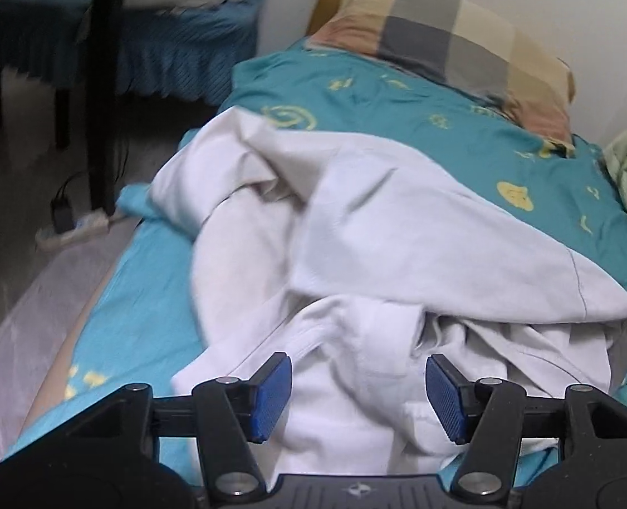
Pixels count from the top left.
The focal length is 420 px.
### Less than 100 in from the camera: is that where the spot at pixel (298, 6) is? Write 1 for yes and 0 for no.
1

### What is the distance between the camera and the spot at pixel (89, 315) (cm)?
about 25.7 cm

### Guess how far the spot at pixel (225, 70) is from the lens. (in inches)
about 37.5 in

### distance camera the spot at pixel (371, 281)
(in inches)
about 8.6 in

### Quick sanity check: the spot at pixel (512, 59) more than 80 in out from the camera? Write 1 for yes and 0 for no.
0

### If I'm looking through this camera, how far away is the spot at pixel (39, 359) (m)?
about 0.604 m

